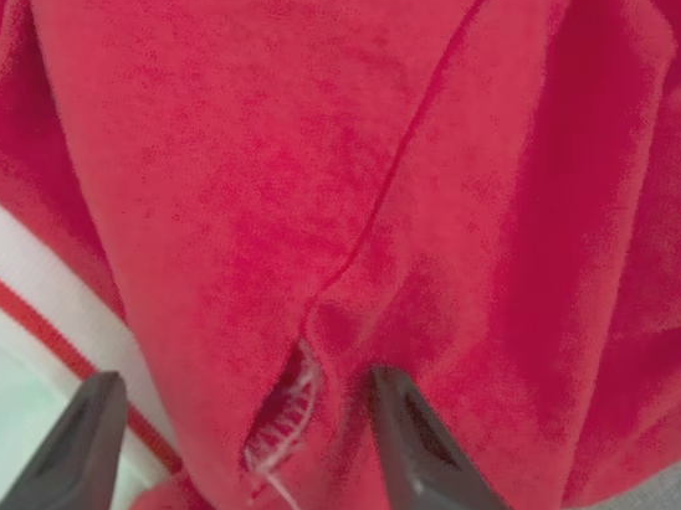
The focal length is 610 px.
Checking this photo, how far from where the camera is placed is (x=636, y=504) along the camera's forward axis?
0.177 metres

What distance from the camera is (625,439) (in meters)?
0.153

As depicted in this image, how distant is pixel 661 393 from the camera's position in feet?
0.501

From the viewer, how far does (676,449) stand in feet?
0.536

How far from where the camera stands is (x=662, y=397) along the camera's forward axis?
0.501 feet
